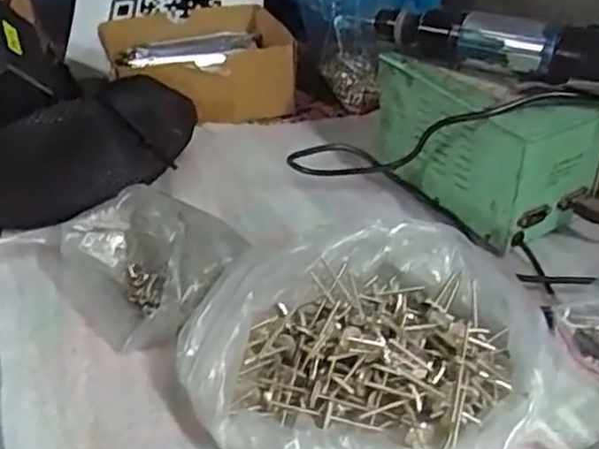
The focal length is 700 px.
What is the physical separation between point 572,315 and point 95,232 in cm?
30.9

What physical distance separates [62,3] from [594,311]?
85.2cm

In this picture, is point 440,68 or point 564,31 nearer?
point 564,31

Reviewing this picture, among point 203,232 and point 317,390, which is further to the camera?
point 203,232

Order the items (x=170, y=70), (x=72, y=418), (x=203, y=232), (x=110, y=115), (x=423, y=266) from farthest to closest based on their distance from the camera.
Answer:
(x=170, y=70) > (x=110, y=115) > (x=203, y=232) > (x=423, y=266) > (x=72, y=418)

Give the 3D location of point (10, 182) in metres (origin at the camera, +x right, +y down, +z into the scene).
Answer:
(-0.200, -0.029, 0.498)

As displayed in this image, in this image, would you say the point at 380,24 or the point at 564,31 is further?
the point at 380,24

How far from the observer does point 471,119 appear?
460 millimetres

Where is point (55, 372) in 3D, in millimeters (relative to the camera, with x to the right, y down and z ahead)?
(-138, 84, 406)

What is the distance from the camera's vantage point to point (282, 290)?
424mm

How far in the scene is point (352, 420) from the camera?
36.0cm

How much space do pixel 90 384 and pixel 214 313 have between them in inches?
3.14

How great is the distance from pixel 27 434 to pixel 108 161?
0.21 metres

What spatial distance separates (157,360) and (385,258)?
5.89 inches

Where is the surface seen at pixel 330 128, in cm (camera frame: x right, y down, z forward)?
(2.9, -8.8, 64.2)

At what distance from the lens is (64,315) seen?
44.4cm

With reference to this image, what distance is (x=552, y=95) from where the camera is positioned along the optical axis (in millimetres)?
456

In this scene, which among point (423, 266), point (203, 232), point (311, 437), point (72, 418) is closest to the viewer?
point (311, 437)

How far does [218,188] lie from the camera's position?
1.825 ft

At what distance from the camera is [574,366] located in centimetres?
39.5

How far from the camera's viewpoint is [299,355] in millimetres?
389

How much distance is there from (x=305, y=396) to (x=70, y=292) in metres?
0.18

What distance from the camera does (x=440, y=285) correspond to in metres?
0.41
